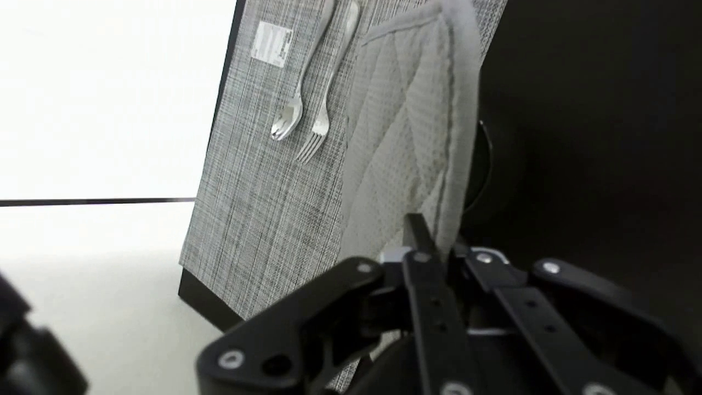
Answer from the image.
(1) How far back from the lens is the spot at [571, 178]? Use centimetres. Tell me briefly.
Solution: 32.0cm, roughly.
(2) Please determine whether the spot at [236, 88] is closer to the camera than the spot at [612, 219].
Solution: nope
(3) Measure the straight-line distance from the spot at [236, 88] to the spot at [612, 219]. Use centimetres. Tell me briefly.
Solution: roughly 45.5cm
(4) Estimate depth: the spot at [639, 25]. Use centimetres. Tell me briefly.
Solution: 29.1cm, roughly.
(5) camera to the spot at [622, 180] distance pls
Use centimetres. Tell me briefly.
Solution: Around 30.1cm.
